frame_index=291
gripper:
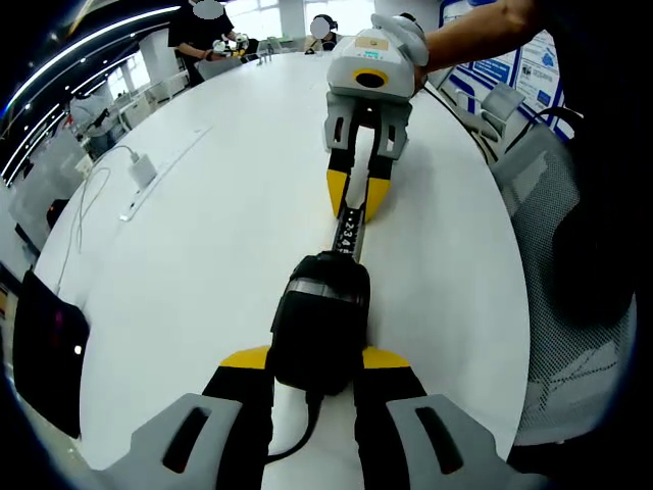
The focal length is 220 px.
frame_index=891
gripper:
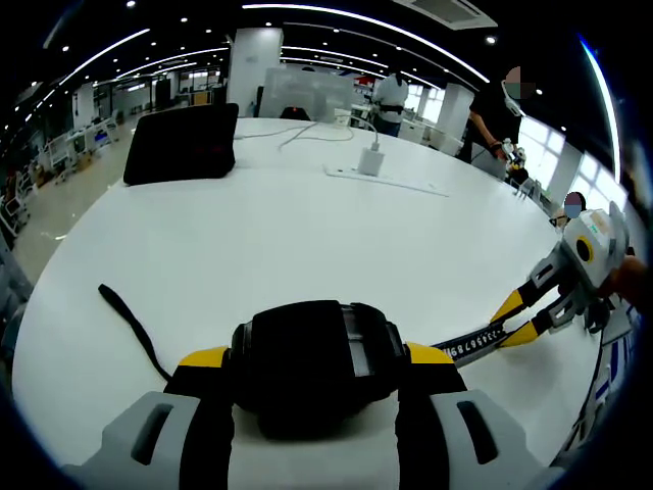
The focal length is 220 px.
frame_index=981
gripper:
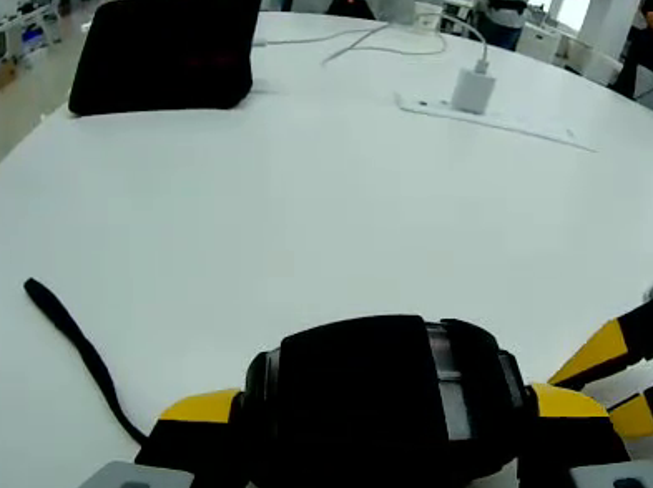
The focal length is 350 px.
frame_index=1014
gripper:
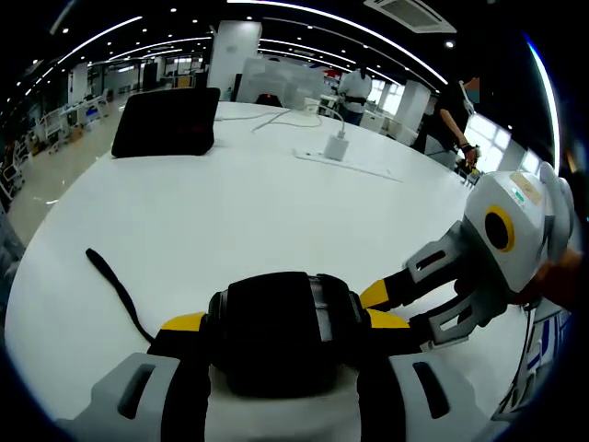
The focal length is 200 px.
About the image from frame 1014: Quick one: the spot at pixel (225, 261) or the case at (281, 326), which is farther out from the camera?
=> The spot at pixel (225, 261)
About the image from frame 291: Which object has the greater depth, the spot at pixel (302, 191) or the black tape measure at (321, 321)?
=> The spot at pixel (302, 191)
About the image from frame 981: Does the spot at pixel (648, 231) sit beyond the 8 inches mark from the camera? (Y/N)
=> Y
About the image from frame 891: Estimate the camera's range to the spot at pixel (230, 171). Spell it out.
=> Fourteen inches
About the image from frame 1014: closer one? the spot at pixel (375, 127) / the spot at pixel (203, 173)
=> The spot at pixel (203, 173)
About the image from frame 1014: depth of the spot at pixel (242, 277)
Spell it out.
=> Seven inches
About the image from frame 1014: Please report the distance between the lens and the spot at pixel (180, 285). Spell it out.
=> Six inches
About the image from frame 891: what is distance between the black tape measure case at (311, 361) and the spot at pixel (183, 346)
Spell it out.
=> Five inches
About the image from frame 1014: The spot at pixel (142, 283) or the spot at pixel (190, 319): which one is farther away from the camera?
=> The spot at pixel (142, 283)
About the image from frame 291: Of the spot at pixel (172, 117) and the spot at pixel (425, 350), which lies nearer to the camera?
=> The spot at pixel (425, 350)
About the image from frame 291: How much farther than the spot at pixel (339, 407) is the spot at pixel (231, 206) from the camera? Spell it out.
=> Five inches
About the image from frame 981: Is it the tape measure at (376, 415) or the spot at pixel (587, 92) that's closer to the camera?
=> The tape measure at (376, 415)
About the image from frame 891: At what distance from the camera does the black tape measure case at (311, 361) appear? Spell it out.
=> Three inches
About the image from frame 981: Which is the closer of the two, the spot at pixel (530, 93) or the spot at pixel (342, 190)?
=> The spot at pixel (342, 190)
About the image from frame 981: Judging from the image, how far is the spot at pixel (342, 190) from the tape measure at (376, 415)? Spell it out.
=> Eight inches
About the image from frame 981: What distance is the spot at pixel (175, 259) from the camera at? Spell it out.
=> Eight inches
